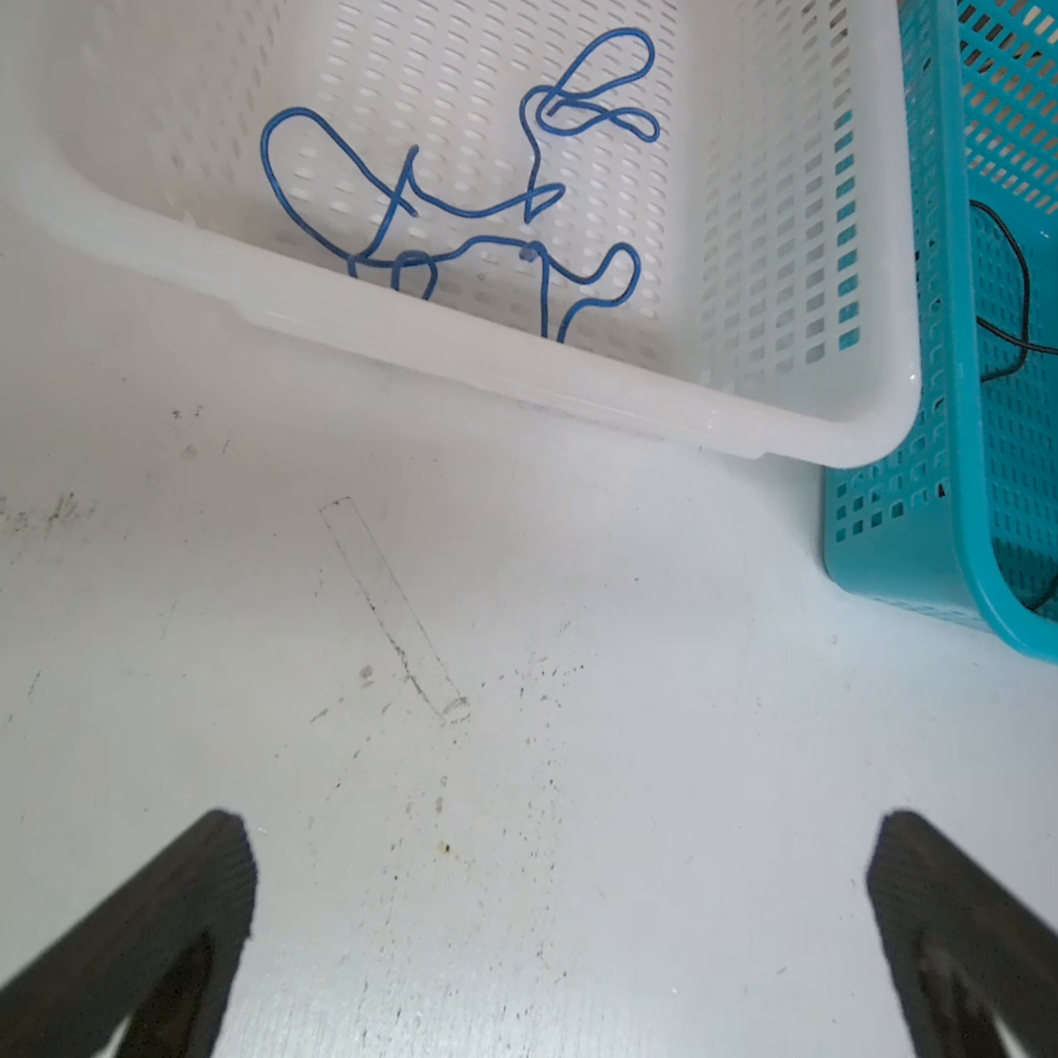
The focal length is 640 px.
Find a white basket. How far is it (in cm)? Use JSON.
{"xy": [158, 30], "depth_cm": 18.1}
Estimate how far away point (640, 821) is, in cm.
24.9
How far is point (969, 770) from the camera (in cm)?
31.5
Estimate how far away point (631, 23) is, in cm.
35.3
